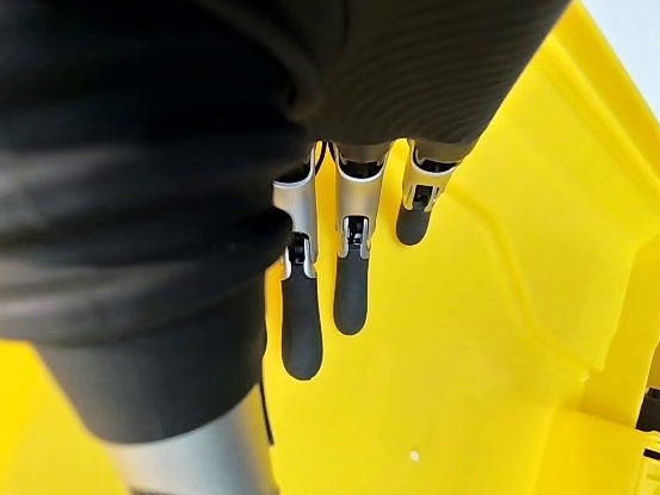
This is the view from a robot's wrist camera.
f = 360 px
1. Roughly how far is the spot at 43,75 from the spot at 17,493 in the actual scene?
about 143 mm
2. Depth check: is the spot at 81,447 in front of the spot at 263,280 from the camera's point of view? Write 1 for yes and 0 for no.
0
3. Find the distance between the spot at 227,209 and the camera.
about 51 mm
